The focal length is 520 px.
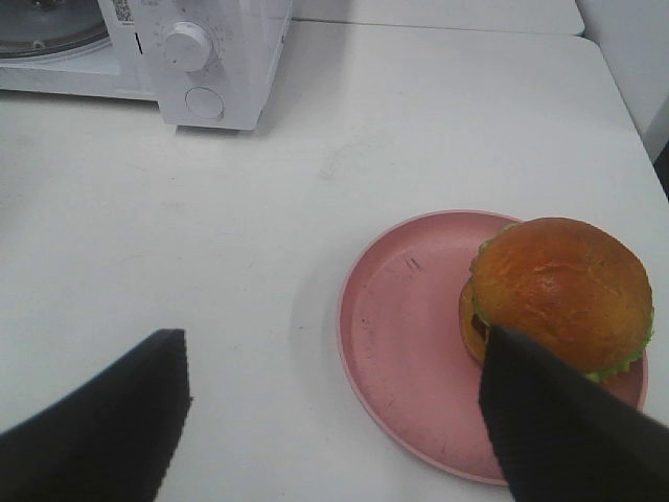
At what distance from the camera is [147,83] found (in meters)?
0.50

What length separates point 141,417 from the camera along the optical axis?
0.09 m

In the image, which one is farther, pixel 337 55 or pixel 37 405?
pixel 337 55

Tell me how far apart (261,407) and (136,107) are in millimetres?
371

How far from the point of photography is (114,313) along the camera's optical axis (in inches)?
16.12

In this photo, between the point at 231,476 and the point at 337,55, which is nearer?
the point at 231,476

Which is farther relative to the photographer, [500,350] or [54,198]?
[54,198]

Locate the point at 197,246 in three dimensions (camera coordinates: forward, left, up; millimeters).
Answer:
(454, 120, -14)

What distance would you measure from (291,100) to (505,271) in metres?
0.37

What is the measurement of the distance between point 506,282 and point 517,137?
31.3 centimetres

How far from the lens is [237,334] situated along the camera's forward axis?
0.40 metres

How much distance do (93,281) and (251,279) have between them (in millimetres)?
128

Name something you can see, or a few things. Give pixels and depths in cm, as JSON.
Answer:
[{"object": "burger", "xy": [559, 294], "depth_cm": 26.9}]

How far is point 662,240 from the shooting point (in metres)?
0.47

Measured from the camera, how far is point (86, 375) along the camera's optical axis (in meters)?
0.38

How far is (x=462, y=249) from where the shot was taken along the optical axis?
433 millimetres

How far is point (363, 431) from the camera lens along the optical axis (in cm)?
35.4

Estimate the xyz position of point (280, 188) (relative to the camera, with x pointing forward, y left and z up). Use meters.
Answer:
(0.500, 0.052, 0.040)
